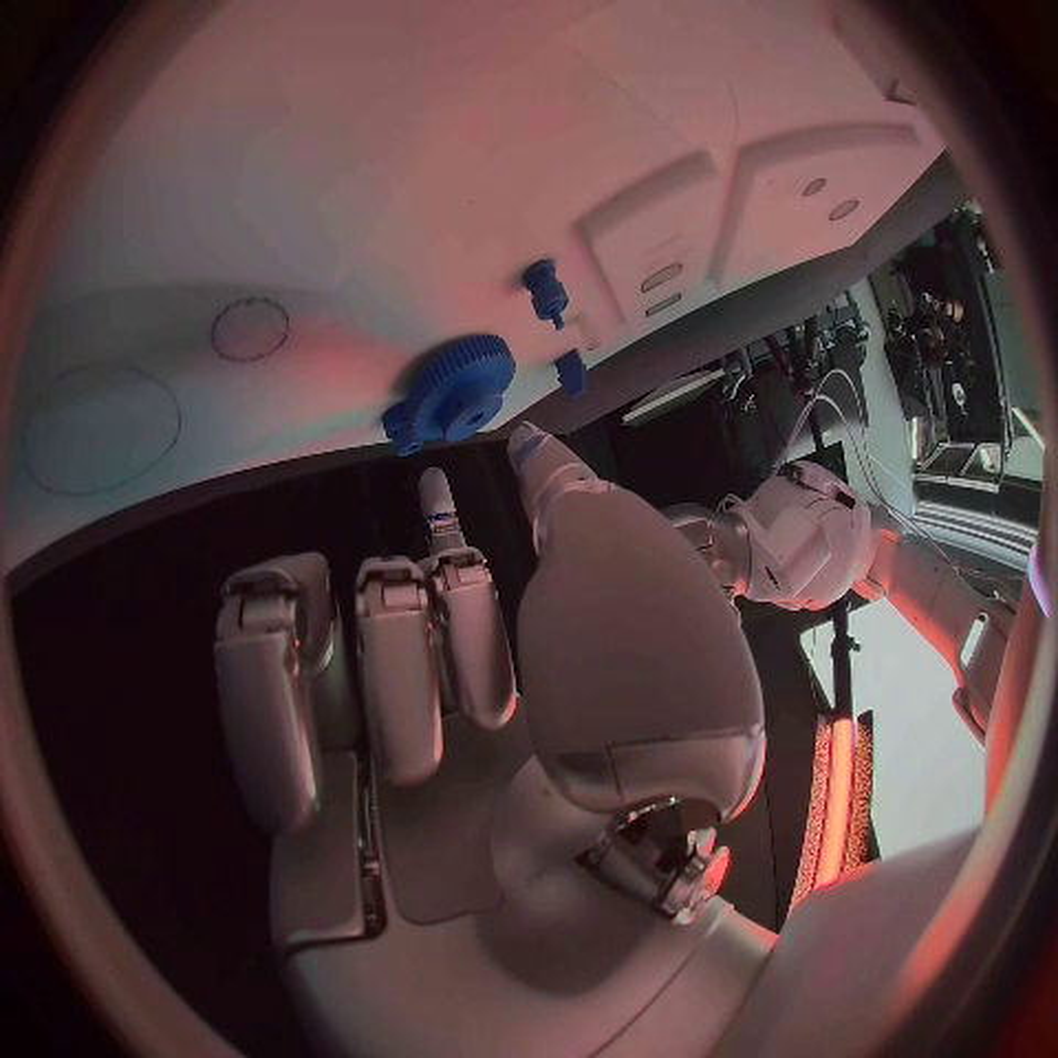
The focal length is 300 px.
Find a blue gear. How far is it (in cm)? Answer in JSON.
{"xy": [461, 391], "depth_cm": 13.6}
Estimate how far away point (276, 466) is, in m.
0.130
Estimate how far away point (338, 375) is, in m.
0.100
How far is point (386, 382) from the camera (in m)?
0.125
